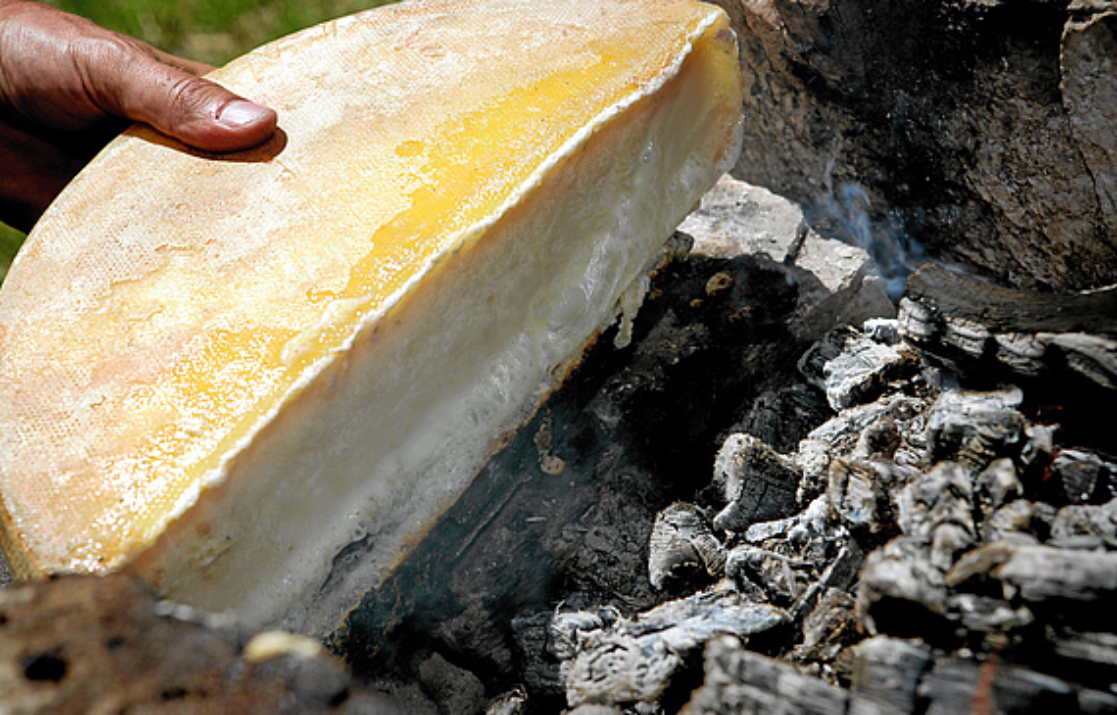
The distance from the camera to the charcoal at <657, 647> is 13.6in.
